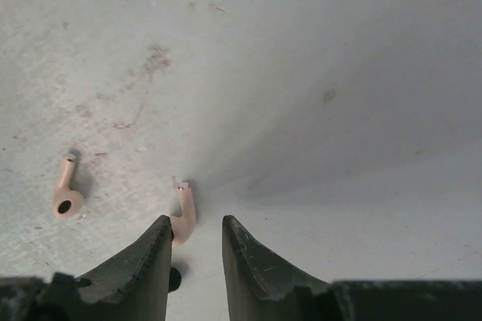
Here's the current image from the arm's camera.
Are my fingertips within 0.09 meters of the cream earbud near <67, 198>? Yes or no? Yes.
